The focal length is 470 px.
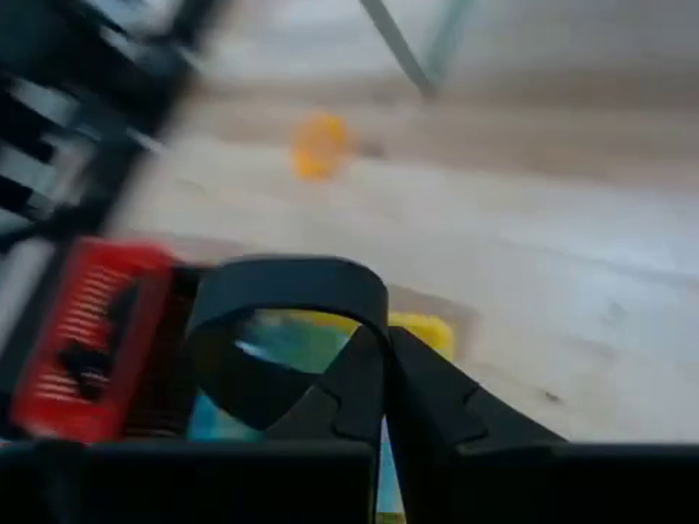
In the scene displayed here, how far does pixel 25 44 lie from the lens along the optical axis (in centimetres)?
40.6

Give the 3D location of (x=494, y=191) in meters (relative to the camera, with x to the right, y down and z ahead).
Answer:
(0.090, -0.044, 0.298)

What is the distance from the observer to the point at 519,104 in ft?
1.020

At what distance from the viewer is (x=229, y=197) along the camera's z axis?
0.419 metres

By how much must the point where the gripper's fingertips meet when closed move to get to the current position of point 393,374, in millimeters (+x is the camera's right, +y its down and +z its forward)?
(1, 2, -23)

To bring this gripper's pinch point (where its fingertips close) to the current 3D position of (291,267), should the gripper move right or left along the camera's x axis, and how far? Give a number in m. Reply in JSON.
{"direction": "left", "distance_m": 0.020}

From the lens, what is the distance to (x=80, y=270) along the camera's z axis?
0.402 metres

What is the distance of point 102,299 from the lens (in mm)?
407

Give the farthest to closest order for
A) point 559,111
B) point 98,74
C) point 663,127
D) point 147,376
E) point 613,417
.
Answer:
point 98,74
point 147,376
point 559,111
point 663,127
point 613,417

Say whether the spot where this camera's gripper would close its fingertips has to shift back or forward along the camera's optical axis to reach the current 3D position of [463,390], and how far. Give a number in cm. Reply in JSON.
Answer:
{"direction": "back", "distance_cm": 3.7}

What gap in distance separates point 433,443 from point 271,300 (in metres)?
0.044

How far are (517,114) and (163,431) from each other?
0.330 m

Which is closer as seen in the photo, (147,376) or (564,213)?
(564,213)

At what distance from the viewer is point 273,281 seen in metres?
0.099

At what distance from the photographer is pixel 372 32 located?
15.75 inches

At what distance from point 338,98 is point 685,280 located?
0.907 feet

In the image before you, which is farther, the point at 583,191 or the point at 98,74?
the point at 98,74

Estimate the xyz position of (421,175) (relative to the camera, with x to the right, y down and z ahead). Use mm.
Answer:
(49, -60, 329)

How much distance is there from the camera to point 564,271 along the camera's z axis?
0.262m

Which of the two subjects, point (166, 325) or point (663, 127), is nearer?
point (663, 127)

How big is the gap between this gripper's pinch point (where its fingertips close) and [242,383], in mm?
44

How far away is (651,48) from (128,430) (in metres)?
0.410

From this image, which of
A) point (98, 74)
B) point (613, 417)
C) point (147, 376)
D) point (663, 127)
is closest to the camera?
point (613, 417)

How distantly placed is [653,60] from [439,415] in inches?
11.85

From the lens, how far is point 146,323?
332 mm

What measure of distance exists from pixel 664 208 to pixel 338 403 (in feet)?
0.817

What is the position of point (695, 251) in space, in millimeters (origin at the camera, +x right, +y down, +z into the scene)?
(170, -5, 236)
